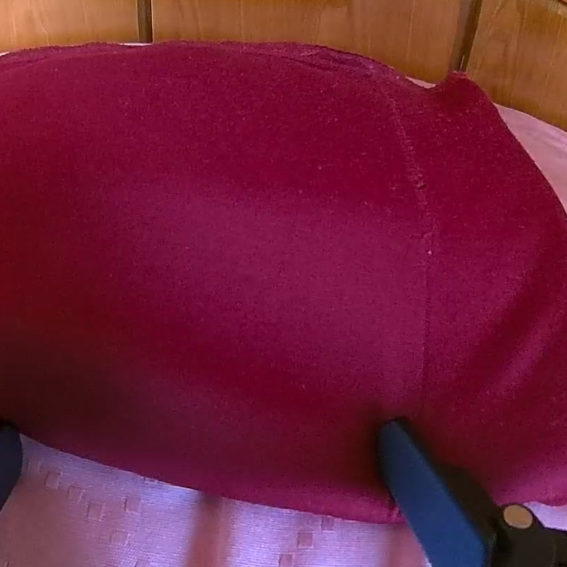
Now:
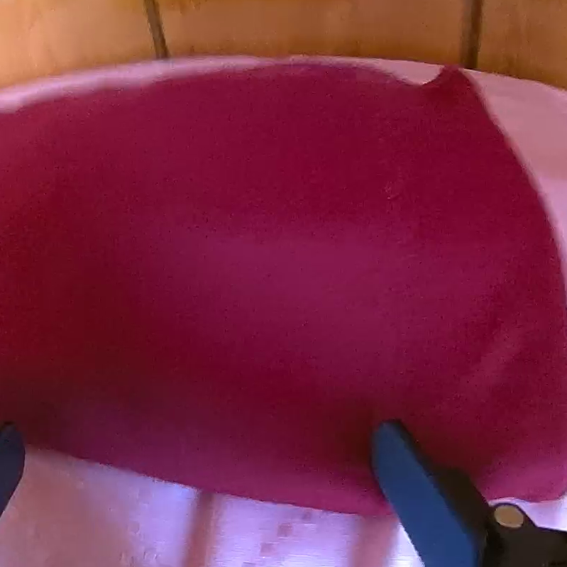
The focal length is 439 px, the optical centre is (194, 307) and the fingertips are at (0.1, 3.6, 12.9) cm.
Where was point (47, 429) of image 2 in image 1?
[19, 416]
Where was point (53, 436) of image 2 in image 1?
[26, 424]
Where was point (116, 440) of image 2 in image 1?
[98, 432]
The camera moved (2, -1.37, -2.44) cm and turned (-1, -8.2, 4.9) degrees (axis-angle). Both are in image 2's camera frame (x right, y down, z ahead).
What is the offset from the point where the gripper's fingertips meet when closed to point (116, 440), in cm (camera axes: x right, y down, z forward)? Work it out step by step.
Same point in image 1: (98, 432)
Lens distortion: small
With the camera's turn undone = (98, 432) rotated by (1, 8.2, -4.9) degrees = (173, 426)
Parallax in x = 173 - 116 = 57 px
Pixels from centre = 173 - 194 = -21 px
Depth = (focal length · move right - pixels from centre · move ahead) / parallax = (439 · 2 - (-21) · (-2.44)) / 57 = (878 - 51.24) / 57 = 826.76 / 57 = 14.5 cm
Right of the camera ≈ -2.7 cm
Down from the camera ≈ 4.6 cm
From the fingertips = (right, down, depth) - fingertips = (-2.7, 4.6, 14.5) - (0.1, 3.6, 12.9) = (-2.8, 1.0, 1.6) cm
Would closing now pinch that exact spot? maybe
